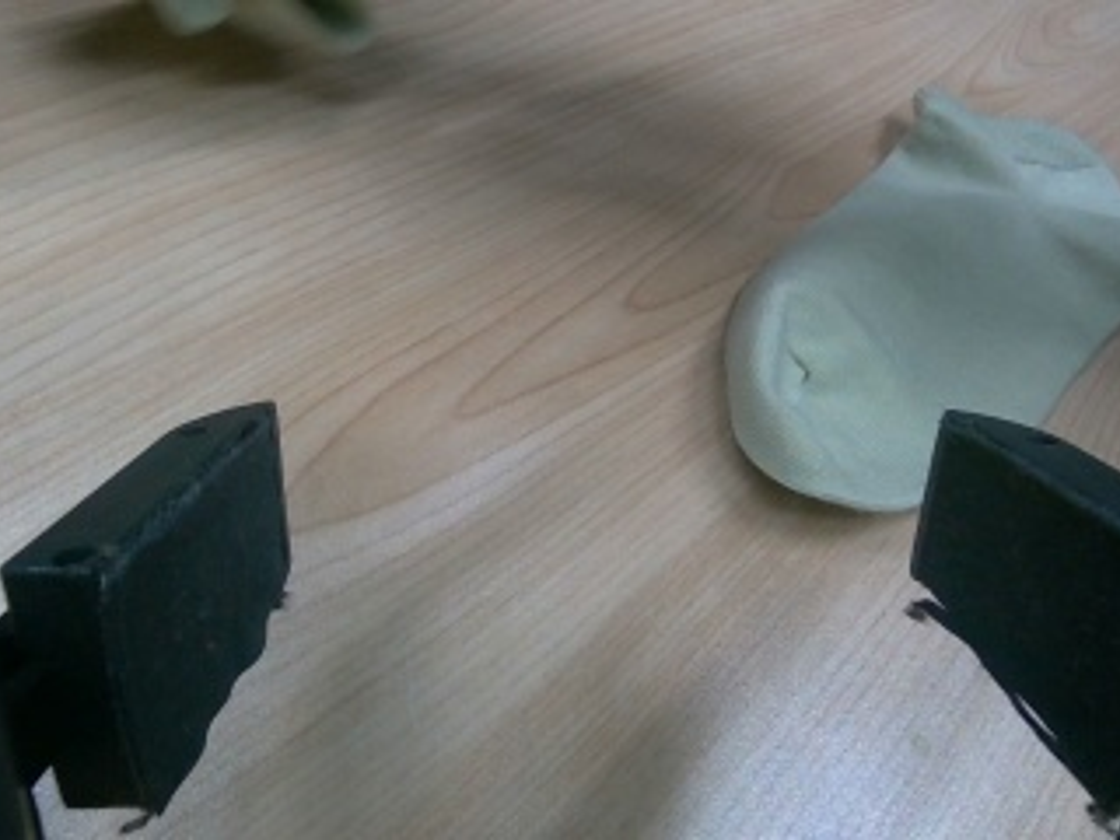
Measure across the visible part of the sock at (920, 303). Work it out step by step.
True span ≈ 7.3 cm
Edge pixels: (823, 214), (1042, 416)
Span in pixels = √((1042 - 823)² + (416 - 214)²) = 298 px
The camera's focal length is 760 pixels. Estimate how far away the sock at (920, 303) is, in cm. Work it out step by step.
Depth = focal length · true span / span in pixels = 760 · 7.3 / 298 = 18.6 cm
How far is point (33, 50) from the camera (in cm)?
18.5
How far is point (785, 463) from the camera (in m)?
0.137
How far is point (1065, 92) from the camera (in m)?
0.284
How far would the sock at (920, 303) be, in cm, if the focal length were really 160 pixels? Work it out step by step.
Depth = focal length · true span / span in pixels = 160 · 7.3 / 298 = 3.9 cm
